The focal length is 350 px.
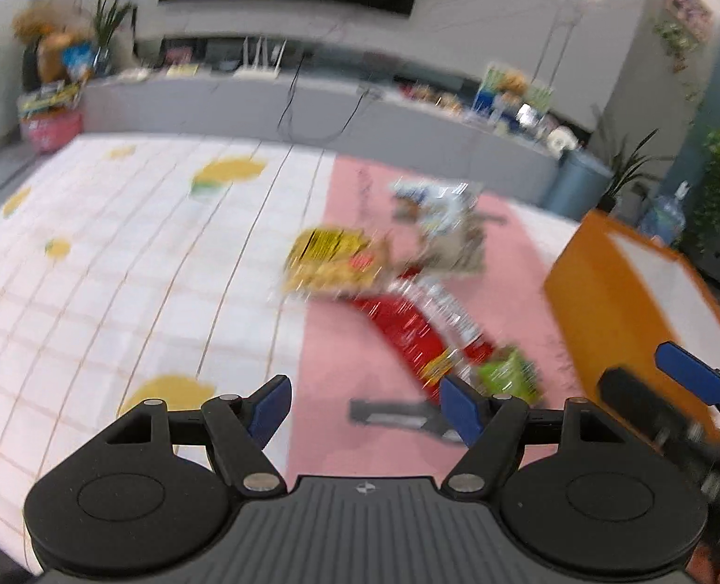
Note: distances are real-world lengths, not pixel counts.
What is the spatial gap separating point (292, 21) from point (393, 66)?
53.1cm

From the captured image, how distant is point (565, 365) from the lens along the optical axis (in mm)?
296

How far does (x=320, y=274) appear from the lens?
27.5 cm

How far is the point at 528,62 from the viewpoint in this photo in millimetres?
1296

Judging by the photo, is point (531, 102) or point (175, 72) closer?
point (175, 72)

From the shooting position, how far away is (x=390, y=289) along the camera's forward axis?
281 mm

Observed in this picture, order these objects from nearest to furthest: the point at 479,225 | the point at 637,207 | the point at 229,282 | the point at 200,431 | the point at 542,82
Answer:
1. the point at 200,431
2. the point at 229,282
3. the point at 479,225
4. the point at 542,82
5. the point at 637,207

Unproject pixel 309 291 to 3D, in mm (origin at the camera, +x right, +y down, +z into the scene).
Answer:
(-41, -1, 279)

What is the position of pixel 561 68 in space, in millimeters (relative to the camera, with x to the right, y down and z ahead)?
(1012, -1143, 1280)

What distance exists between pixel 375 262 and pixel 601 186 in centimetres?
151.6

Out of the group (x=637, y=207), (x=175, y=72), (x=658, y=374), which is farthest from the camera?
(x=637, y=207)

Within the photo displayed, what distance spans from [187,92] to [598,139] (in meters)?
2.129

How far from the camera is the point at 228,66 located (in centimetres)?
127.1

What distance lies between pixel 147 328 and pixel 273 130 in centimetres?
137.6

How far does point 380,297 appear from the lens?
27.7cm

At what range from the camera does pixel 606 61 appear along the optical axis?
1184 mm

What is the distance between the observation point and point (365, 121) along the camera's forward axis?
53.28 inches

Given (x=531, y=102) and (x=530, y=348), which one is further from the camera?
(x=531, y=102)

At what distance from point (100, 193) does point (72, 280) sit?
0.159 meters

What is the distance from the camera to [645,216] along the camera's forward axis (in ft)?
5.662

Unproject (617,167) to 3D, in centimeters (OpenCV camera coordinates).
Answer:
(142.4, -70.0, 145.7)

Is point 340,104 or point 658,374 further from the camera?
point 340,104

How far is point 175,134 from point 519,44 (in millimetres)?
1691
